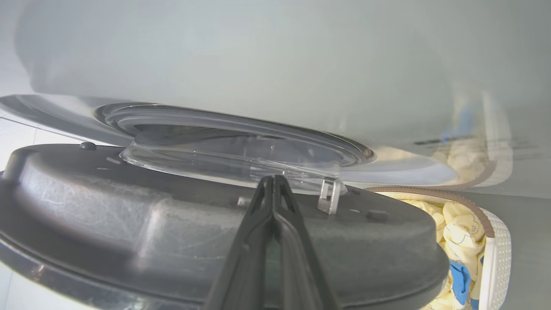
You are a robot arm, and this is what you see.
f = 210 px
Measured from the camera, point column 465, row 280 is 0.339 m away.
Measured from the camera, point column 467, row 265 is 0.339 m away.
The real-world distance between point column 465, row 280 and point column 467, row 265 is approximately 0.026 m.
